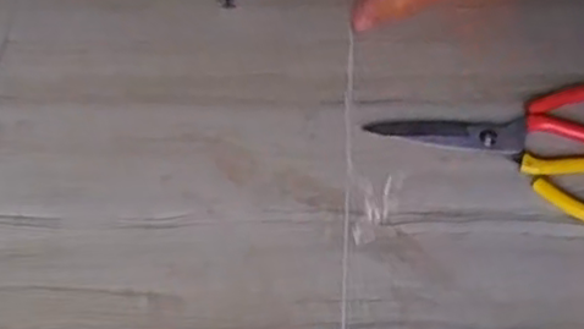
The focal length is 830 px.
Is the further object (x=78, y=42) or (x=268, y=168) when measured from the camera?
(x=78, y=42)

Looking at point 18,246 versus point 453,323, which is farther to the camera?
point 18,246

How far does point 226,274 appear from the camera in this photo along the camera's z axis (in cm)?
51.9

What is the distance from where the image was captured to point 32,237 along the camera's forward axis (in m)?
0.542

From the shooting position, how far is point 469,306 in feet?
1.617

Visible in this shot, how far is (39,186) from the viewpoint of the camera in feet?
1.835

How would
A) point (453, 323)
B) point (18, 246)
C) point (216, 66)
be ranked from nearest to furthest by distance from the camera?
point (453, 323)
point (18, 246)
point (216, 66)

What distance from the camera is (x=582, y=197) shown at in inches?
20.55

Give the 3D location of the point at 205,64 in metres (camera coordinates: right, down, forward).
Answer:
(-0.061, -0.072, 0.604)

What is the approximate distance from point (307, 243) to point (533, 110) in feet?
0.585

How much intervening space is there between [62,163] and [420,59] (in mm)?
259

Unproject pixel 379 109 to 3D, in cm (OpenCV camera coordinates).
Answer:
(6.1, -3.8, 57.2)

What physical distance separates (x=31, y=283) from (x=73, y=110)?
0.128 meters

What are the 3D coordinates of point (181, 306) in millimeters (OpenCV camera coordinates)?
(-66, 86, 509)

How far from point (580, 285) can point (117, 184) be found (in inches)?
11.94

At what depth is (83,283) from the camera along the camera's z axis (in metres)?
0.523

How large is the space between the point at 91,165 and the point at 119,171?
0.022 meters

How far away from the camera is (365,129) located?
55.9cm

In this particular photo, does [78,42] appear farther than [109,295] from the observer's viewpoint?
Yes

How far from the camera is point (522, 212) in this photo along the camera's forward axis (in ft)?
1.723

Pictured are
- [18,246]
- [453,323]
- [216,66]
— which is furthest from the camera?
[216,66]

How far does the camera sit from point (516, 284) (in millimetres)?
499

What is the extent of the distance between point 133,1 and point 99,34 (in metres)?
0.038
